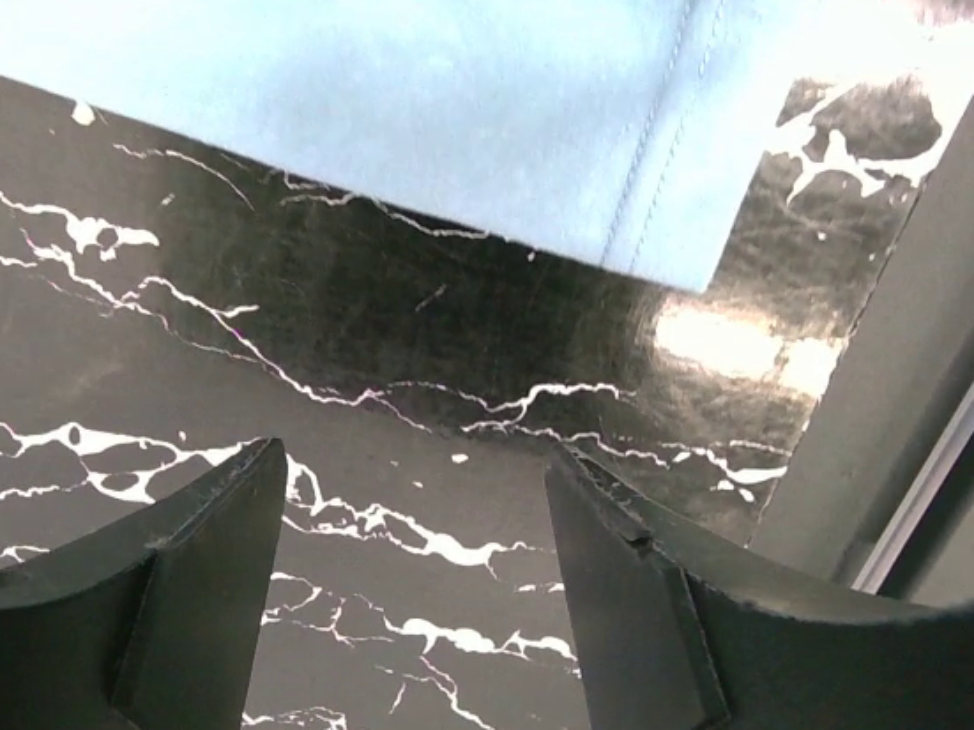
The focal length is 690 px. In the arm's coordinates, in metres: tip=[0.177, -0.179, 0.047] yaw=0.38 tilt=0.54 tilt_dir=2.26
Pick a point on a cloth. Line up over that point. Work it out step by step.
Cloth: pixel (570, 101)
Going straight down, the gripper lands at: (444, 399)
Offset right in the picture ~ 0.027 m
Offset up in the picture ~ 0.074 m
Picture right, in the arm's axes = (cos(yaw), sin(yaw)) = (cos(0.38), sin(0.38)) = (0.929, 0.371)
Picture up, in the arm's axes = (-sin(yaw), cos(yaw)) = (-0.371, 0.929)
Move = offset right * picture right + offset up * picture up = 0.027 * (0.929, 0.371) + 0.074 * (-0.371, 0.929) = (-0.002, 0.079) m
Goal = tip + move = (0.177, -0.179) + (-0.002, 0.079) = (0.175, -0.100) m
Distance to move = sqrt((-0.002)**2 + 0.079**2) = 0.079 m
Already lined up (within 0.02 m)? 0.079 >= 0.02, so no
